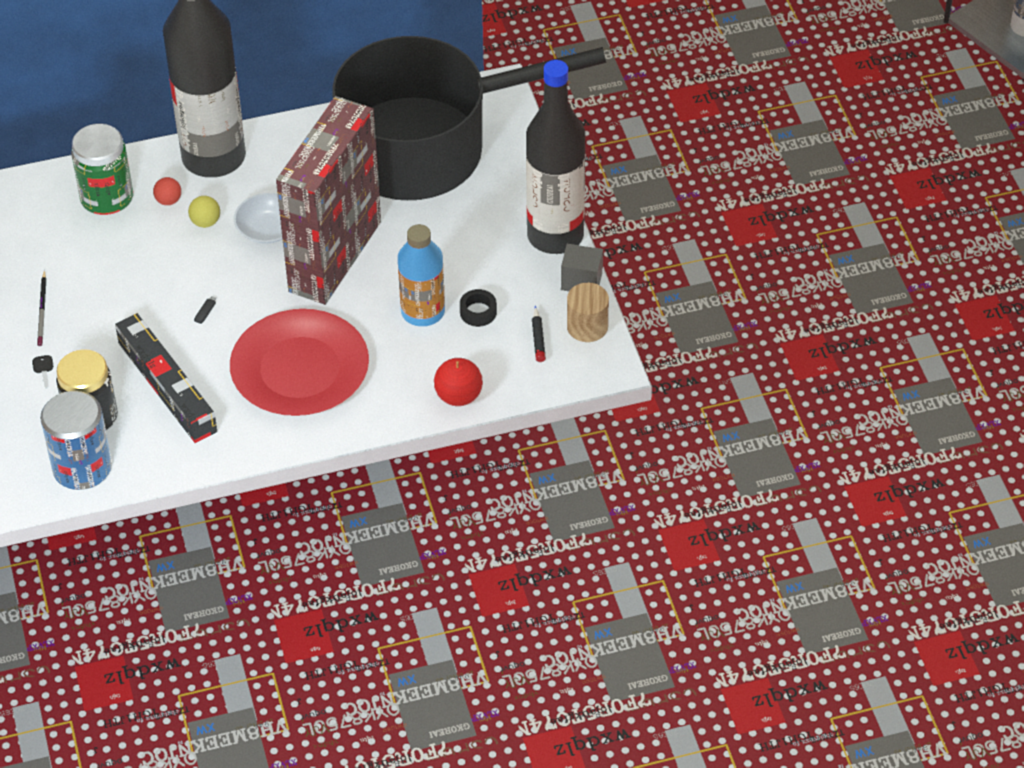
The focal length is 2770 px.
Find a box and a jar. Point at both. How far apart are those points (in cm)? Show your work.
Box: pixel (329, 200), depth: about 348.4 cm
Jar: pixel (101, 169), depth: about 362.7 cm
Offset in the image plane: about 31.1 cm
Depth offset = 362.7 - 348.4 = 14.3 cm
Straight-line distance = sqrt(offset in the image plane^2 + depth offset^2) = sqrt(31.1^2 + 14.3^2) = 34.2 cm
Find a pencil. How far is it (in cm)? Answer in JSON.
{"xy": [41, 310], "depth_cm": 358.4}
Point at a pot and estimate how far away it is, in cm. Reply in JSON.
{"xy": [429, 109], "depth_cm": 381.3}
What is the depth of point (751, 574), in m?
4.296
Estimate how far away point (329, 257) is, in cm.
354.9
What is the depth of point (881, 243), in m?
4.731
